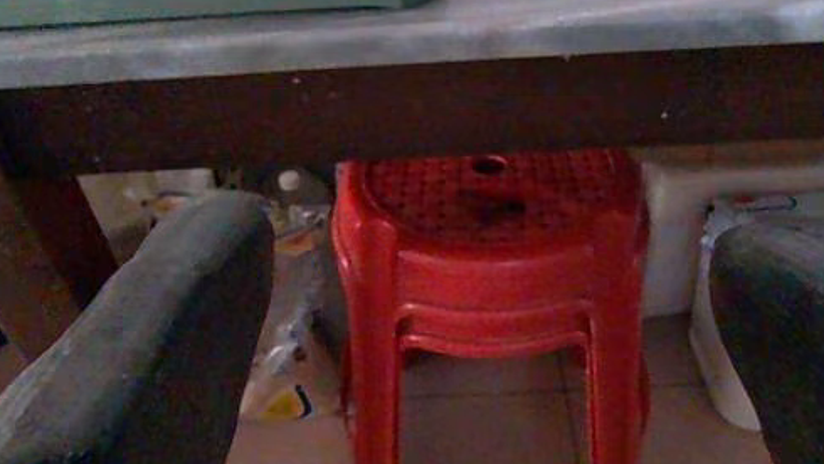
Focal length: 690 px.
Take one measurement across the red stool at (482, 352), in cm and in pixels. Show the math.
Actual span: about 28.1 cm
Edges: (350, 353), (639, 351)
Apparent span = sqrt((639 - 350)^2 + (353 - 351)^2) = 289 px
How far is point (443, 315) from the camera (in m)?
0.593
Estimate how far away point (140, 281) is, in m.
0.073
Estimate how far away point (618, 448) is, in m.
0.717
